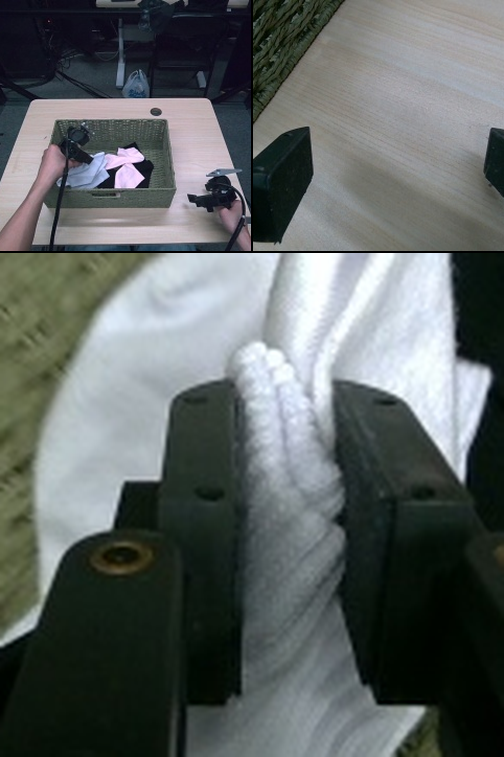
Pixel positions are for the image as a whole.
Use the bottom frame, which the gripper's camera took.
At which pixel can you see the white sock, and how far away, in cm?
(316, 378), 11.9 cm

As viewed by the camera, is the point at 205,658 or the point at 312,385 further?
the point at 312,385

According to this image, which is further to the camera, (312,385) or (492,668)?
(312,385)

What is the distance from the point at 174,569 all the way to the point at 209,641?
14 mm

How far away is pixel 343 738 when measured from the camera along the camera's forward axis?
12.3 centimetres

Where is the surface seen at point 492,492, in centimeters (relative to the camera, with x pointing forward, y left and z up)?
(19.1, -6.1, 0.3)

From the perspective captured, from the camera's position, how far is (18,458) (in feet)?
0.618

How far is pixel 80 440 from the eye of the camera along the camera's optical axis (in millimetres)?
174

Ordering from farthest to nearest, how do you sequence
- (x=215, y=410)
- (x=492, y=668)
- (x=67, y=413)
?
1. (x=67, y=413)
2. (x=215, y=410)
3. (x=492, y=668)

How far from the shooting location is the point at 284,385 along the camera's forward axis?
11.7cm

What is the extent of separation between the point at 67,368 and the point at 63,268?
0.026m

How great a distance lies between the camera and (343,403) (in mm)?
109

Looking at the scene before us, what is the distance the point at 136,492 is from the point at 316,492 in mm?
25

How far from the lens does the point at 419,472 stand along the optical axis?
0.087m

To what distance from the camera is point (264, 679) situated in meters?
0.112

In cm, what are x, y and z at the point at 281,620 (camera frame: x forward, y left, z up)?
(10.7, -0.4, -1.6)

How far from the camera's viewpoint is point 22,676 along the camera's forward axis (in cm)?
6.2

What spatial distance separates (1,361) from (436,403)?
0.364 feet
